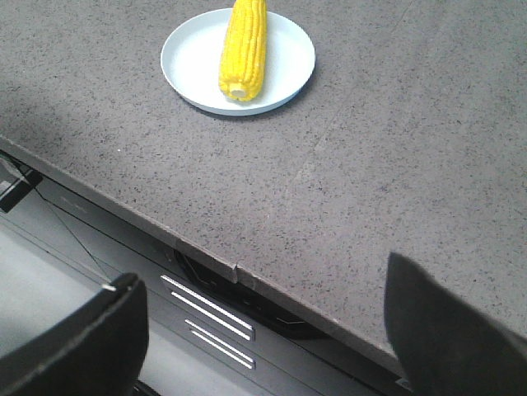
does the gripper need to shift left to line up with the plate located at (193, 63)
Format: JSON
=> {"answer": true}
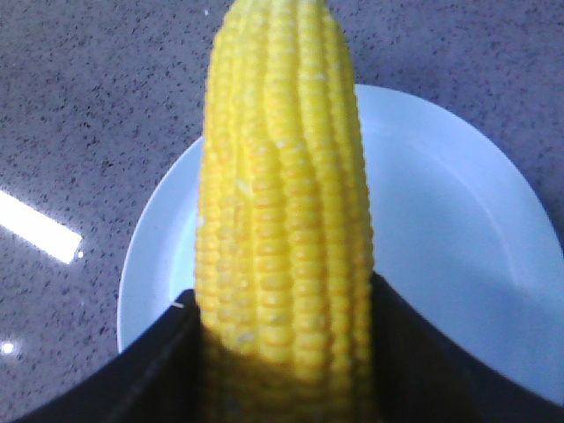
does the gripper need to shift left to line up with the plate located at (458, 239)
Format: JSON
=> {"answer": false}
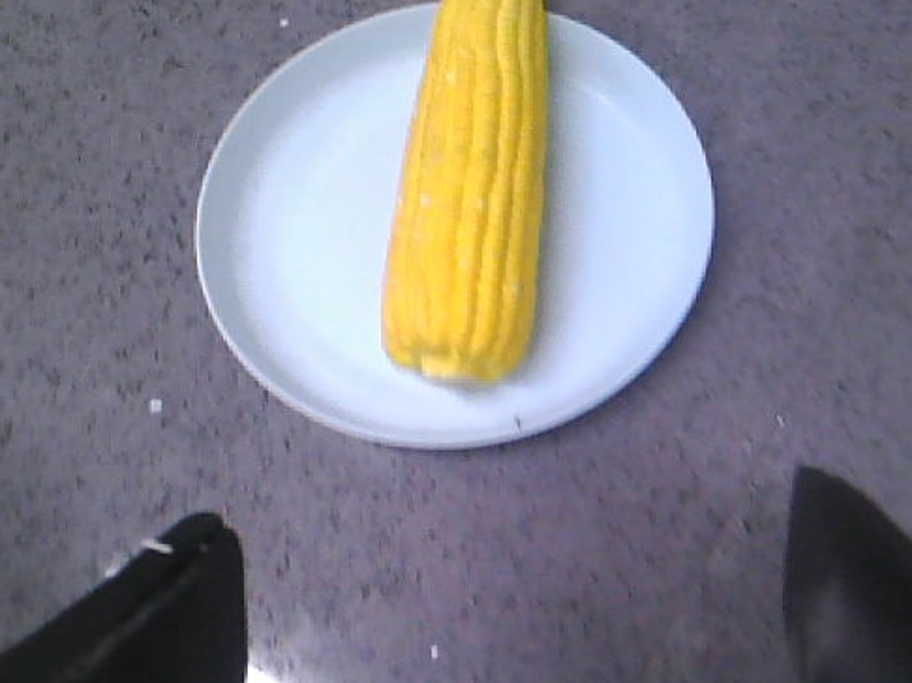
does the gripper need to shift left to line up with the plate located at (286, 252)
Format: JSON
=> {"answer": true}
